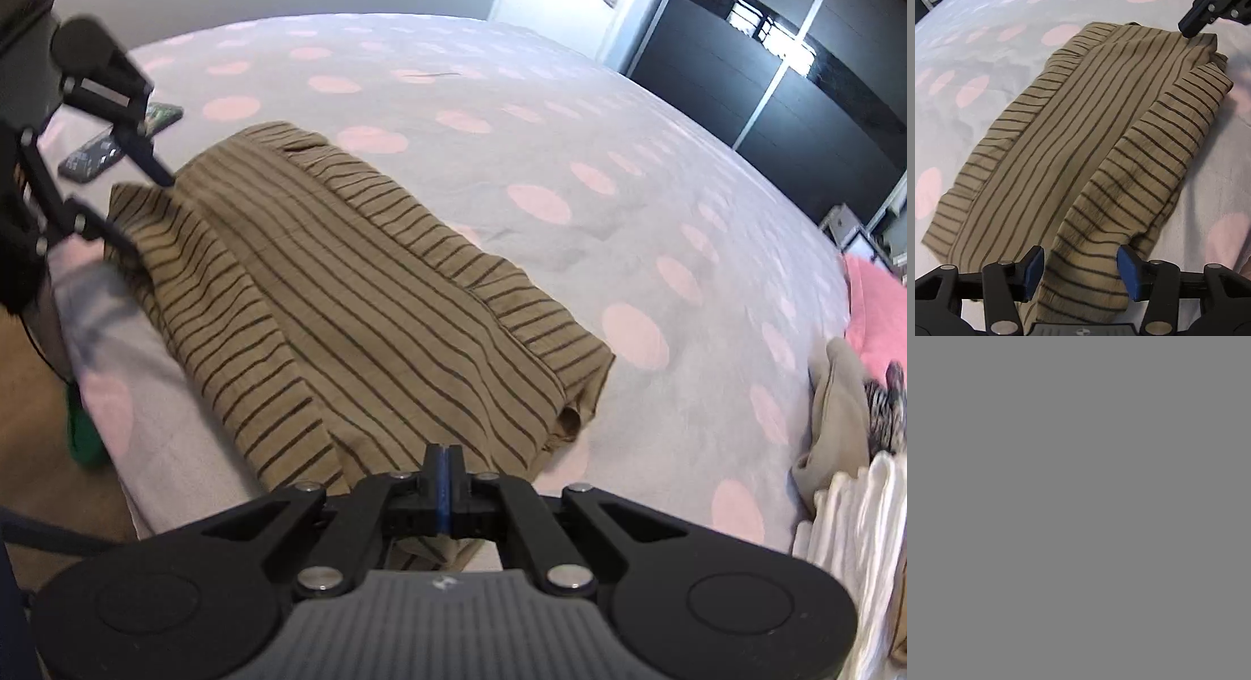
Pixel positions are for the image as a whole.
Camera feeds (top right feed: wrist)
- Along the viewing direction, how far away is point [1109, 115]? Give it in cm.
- That's 23.1 centimetres.
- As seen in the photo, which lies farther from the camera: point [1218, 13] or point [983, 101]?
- Point [983, 101].
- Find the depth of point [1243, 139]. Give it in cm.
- Roughly 20.6 centimetres from the viewpoint.
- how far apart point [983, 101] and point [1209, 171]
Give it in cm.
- About 31.7 centimetres, straight-line.
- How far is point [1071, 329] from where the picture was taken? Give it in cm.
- It's about 5.7 centimetres away.
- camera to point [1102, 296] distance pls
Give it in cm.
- Roughly 15.2 centimetres.
